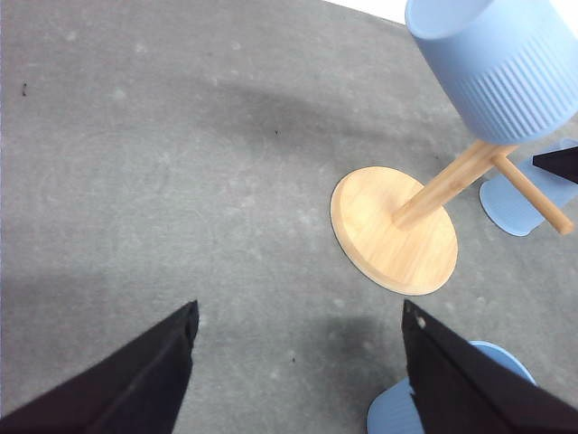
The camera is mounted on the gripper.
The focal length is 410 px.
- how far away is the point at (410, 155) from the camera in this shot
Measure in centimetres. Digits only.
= 53.0
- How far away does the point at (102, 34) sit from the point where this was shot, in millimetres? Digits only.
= 431
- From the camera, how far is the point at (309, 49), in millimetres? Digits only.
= 562
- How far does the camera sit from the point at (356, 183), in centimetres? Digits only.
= 44.9
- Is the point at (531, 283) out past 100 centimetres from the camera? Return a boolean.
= False
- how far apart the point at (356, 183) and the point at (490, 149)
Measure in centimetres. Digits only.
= 15.2
